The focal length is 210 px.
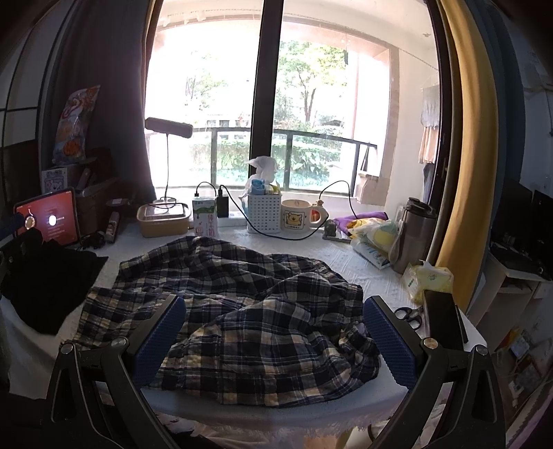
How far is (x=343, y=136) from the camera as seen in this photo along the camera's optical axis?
6.611 feet

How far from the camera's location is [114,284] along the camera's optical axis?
0.34m

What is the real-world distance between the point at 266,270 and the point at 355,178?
86.12 inches

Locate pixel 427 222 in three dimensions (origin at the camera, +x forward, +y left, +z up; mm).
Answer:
(367, -321, 30)

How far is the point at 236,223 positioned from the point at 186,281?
1.037ft

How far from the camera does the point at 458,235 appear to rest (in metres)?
0.55

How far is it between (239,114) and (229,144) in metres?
0.32

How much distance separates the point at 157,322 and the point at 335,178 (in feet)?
7.80

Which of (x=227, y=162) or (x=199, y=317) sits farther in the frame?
(x=227, y=162)

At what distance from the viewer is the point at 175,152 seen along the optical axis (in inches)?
74.79

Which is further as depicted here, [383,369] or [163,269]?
[163,269]

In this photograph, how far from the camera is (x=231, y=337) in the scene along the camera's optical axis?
0.23m

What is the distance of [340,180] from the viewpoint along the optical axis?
222.2 centimetres

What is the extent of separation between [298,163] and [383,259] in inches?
72.34

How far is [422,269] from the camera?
346 millimetres

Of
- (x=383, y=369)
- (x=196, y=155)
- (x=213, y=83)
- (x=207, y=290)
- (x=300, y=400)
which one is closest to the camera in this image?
(x=300, y=400)

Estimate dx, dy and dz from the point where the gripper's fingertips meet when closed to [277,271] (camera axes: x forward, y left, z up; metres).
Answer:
(0.246, -0.004, -0.025)

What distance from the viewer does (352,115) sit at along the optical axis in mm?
1903

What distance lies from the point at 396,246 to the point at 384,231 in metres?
0.04

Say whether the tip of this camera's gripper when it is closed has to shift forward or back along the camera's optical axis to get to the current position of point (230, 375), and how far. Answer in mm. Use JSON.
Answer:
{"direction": "forward", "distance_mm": 64}

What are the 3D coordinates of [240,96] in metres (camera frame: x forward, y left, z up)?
(1.715, 0.334, 1.349)

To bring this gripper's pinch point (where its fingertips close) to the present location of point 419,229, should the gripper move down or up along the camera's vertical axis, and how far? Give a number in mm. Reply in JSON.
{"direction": "up", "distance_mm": 52}

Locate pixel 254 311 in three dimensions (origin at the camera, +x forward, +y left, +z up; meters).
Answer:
(0.252, 0.026, -0.092)

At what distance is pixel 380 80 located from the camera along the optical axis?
1.63m

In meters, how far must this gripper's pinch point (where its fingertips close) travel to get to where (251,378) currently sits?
0.14

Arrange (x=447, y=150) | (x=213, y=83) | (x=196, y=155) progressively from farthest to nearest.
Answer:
(x=196, y=155) > (x=213, y=83) > (x=447, y=150)

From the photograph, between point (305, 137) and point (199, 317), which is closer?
point (199, 317)
